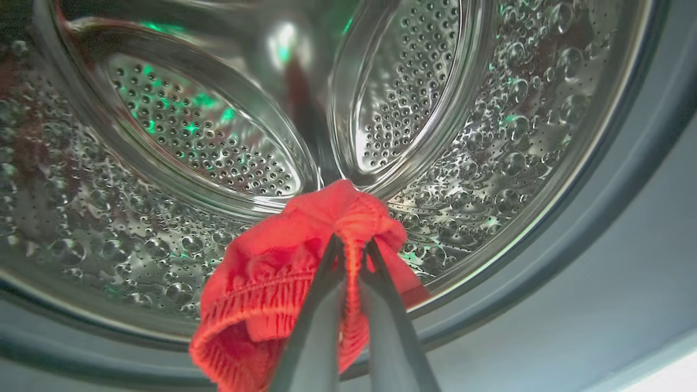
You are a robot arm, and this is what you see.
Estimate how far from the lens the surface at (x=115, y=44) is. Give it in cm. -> 23.8cm.
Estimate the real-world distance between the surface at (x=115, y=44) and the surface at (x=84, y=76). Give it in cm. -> 4.0cm.
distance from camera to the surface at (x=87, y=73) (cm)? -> 23.7cm.
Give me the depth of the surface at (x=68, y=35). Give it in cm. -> 21.7cm.
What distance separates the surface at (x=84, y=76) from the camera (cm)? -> 23.6cm.
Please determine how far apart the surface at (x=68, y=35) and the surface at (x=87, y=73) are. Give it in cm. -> 3.3cm.
